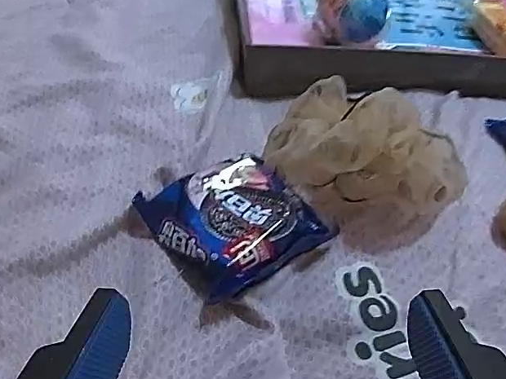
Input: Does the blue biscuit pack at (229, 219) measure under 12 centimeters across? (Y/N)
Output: Y
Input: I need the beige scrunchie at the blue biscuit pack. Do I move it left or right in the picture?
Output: left
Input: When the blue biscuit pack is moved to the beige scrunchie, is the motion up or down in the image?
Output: up
